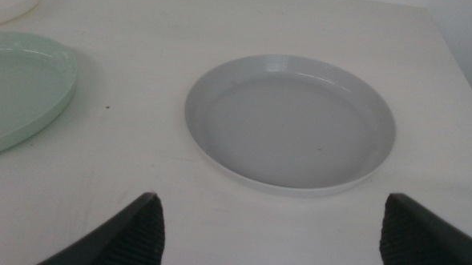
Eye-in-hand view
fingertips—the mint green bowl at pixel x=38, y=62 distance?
35.3 cm
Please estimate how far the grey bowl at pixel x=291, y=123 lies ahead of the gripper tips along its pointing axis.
20.8 cm
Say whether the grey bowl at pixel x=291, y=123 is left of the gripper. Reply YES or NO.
NO
